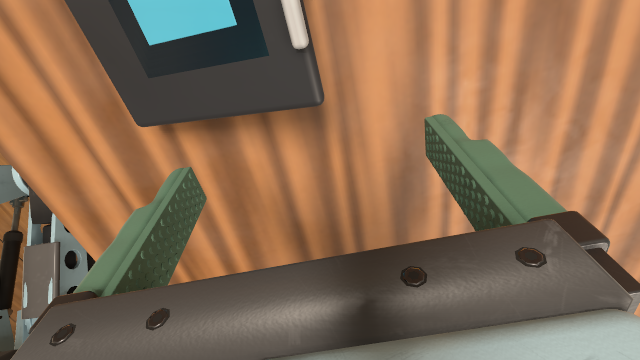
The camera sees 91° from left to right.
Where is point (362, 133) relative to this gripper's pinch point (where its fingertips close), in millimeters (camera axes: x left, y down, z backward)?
(-40, -28, -106)

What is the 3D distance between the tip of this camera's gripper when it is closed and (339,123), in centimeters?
10.8

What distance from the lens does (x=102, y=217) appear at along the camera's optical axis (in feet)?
0.975

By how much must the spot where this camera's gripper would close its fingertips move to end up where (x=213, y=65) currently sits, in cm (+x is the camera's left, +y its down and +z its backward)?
(5.4, -5.5, -2.6)

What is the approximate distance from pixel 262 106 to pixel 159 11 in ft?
0.234

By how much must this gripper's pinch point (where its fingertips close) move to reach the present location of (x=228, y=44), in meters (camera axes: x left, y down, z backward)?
(0.043, -0.063, -0.016)

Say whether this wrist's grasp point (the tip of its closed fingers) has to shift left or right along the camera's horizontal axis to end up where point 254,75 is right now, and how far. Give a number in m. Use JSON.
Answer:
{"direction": "left", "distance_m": 0.031}

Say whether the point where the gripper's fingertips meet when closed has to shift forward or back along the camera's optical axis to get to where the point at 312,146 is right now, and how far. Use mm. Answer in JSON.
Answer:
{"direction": "forward", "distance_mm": 111}

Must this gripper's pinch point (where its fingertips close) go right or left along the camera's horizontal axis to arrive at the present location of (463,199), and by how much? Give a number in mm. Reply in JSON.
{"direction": "right", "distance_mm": 55}

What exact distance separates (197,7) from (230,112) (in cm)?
5.7

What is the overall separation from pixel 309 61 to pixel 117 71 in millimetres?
126

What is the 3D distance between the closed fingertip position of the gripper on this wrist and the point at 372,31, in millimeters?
120

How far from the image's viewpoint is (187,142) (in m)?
0.258

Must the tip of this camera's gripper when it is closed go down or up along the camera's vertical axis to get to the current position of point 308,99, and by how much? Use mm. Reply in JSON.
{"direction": "up", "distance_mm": 35}

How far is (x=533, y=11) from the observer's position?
0.213 meters

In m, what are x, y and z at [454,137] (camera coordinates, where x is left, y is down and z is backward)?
(-0.051, -0.016, -0.121)

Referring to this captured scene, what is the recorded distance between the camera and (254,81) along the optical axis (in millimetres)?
177

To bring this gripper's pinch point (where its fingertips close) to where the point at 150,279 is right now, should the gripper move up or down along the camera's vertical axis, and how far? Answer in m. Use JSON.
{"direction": "down", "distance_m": 0.043}

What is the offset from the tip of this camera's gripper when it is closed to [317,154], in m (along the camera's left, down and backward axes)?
(-0.003, -0.012, -0.115)

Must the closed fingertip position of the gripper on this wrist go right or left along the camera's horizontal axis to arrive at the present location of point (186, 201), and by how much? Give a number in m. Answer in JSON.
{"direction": "left", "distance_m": 0.054}
